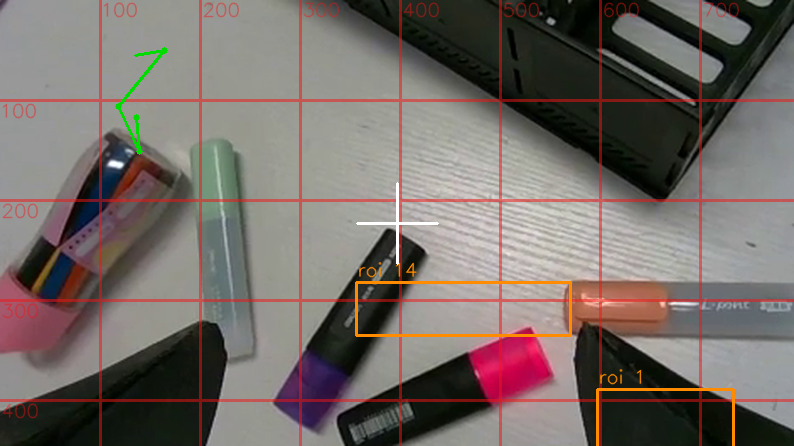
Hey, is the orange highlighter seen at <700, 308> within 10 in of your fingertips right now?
yes
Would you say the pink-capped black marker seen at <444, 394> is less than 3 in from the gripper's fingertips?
no
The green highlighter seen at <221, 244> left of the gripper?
yes
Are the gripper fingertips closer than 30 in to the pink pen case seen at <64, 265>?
yes
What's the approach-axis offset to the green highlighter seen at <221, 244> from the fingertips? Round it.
6 in
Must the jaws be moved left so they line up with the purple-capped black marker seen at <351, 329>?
yes
